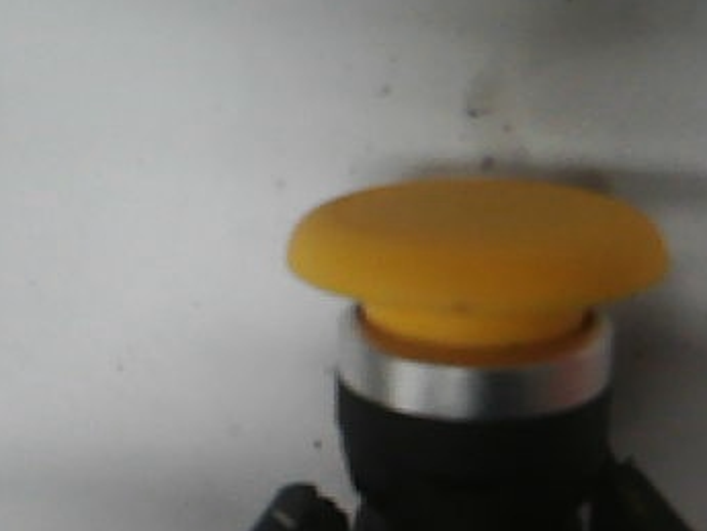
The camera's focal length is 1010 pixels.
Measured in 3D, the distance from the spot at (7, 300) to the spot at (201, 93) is 4 centimeters.
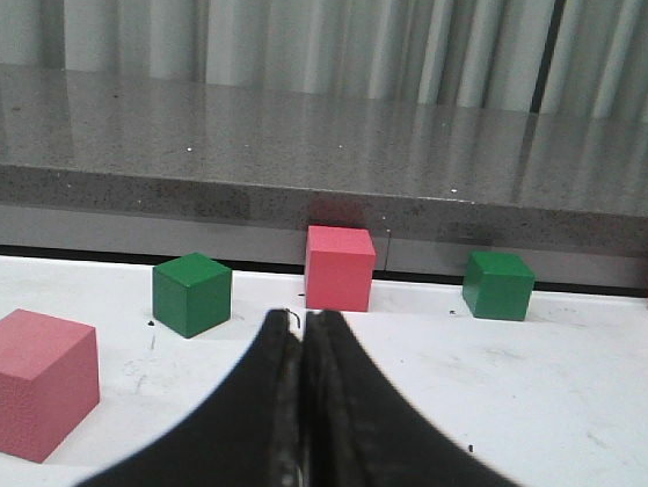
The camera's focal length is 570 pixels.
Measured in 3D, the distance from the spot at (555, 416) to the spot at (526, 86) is 77 centimeters.
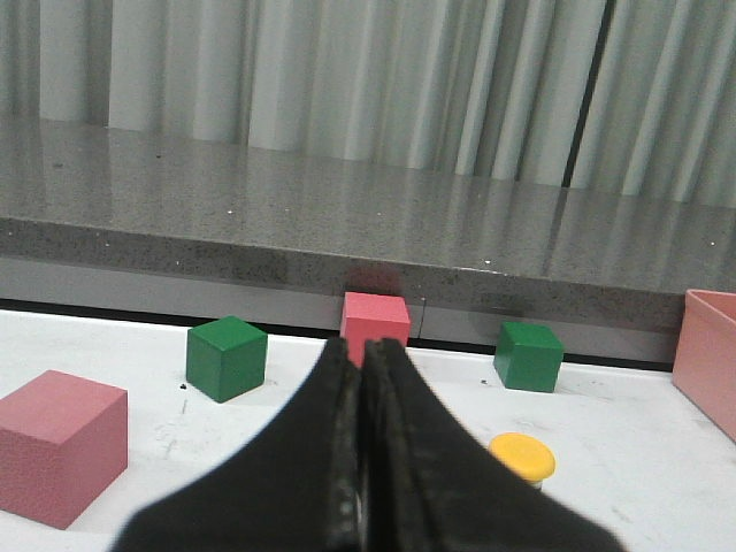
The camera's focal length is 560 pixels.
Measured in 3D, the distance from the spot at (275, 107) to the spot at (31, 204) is 55 centimeters.
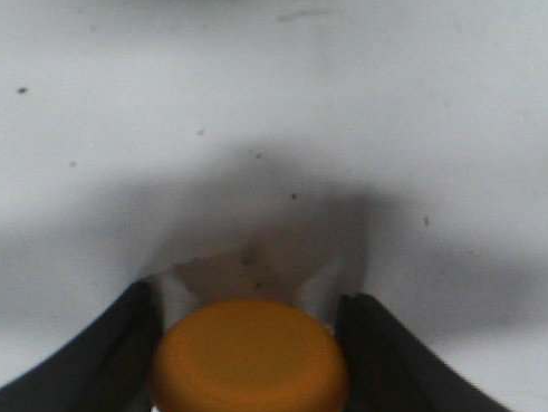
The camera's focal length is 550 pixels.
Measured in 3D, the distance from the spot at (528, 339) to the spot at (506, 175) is 4 centimeters.
